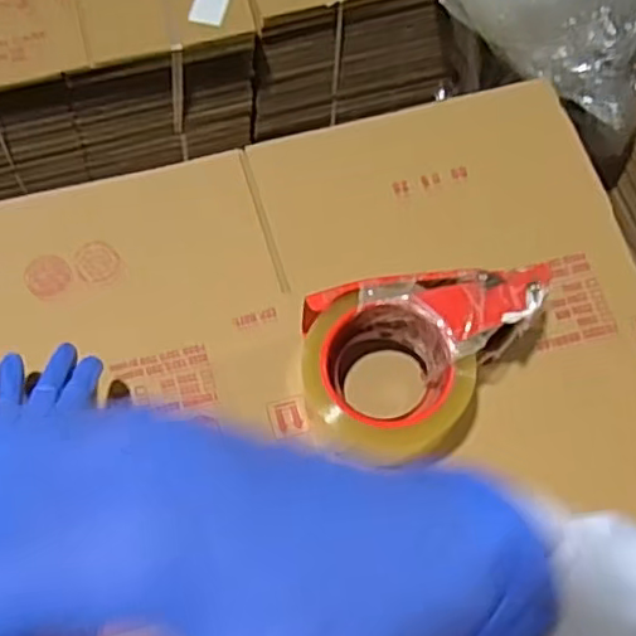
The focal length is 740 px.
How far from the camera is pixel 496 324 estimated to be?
1.523ft

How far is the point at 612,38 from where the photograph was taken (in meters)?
1.11

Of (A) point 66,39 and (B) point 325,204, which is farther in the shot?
(A) point 66,39

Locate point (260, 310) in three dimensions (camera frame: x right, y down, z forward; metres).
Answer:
(-0.042, -0.004, 0.526)

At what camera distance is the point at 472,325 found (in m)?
0.46

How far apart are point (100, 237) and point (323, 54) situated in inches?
31.43

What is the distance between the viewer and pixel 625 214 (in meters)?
1.27

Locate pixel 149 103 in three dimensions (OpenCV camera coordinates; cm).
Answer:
(-27.1, -33.2, 121.7)

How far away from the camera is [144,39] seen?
3.729 feet

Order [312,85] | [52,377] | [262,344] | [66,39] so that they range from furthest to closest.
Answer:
[312,85] > [66,39] > [262,344] > [52,377]

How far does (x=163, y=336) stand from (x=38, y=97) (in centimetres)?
78.5

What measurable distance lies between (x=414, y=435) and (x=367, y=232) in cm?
16.8

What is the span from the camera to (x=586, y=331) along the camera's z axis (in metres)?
0.53

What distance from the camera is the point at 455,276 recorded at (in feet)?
1.56

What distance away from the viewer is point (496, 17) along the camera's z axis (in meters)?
1.14

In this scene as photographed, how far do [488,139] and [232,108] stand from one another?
30.01 inches

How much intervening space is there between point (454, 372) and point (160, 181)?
0.856ft

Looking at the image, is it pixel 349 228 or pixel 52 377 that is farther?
pixel 349 228

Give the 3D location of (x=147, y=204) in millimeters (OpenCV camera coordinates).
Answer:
(-127, -81, 555)

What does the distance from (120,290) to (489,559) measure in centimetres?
41.5

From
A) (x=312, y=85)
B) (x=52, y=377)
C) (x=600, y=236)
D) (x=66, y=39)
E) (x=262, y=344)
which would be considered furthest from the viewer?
(x=312, y=85)

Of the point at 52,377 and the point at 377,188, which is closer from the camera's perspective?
the point at 52,377

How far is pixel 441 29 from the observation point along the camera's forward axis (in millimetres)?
1273
